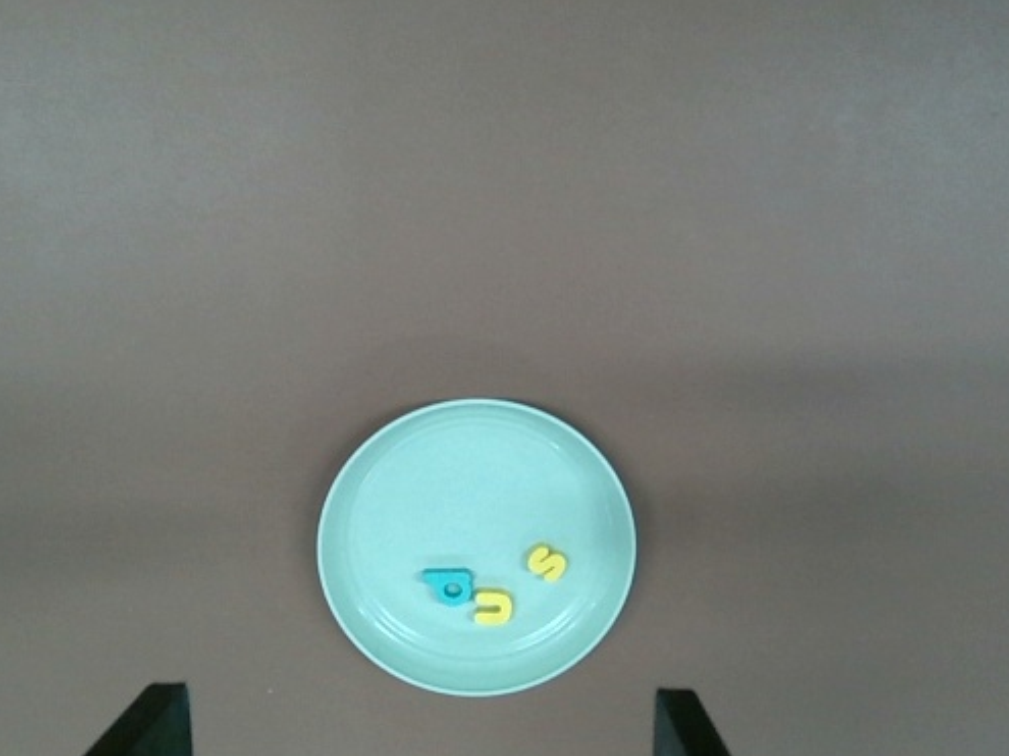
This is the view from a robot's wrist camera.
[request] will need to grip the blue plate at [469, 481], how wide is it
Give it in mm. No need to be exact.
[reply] 196
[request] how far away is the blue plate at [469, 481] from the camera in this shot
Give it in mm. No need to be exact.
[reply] 502
